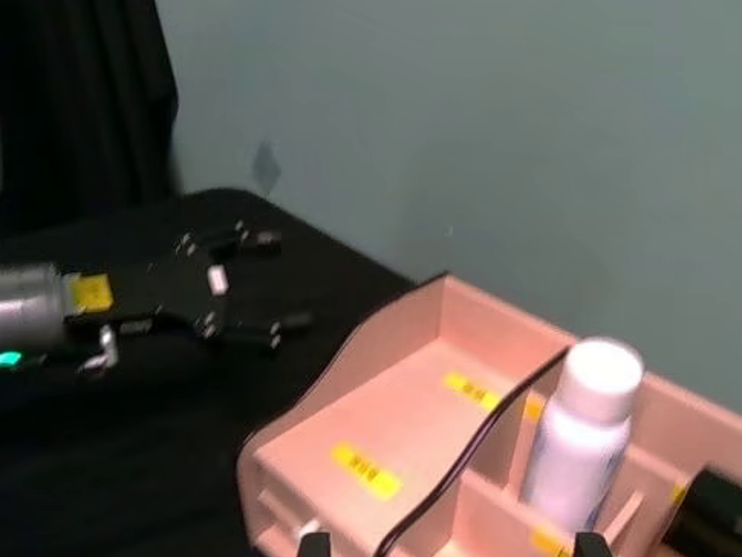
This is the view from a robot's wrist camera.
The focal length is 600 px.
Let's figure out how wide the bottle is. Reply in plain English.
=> Best guess: 4.1 centimeters.
